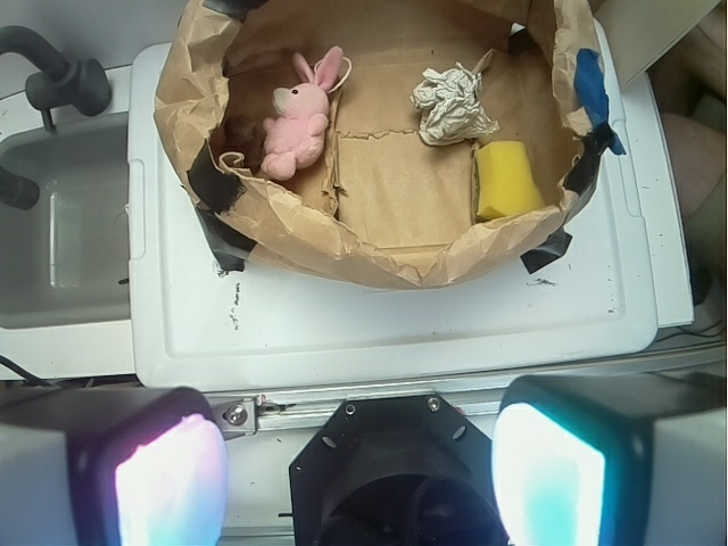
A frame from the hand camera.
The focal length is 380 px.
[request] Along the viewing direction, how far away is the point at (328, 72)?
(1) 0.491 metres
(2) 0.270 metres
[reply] (2) 0.270 metres
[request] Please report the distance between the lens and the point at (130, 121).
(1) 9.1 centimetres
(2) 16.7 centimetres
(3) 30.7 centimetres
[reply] (3) 30.7 centimetres
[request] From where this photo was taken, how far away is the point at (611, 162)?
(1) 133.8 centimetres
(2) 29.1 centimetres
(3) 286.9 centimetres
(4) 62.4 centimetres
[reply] (2) 29.1 centimetres
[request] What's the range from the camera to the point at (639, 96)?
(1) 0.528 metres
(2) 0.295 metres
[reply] (2) 0.295 metres
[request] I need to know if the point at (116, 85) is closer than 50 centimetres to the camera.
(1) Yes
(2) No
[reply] (1) Yes
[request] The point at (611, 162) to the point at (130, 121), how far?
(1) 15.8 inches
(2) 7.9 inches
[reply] (1) 15.8 inches
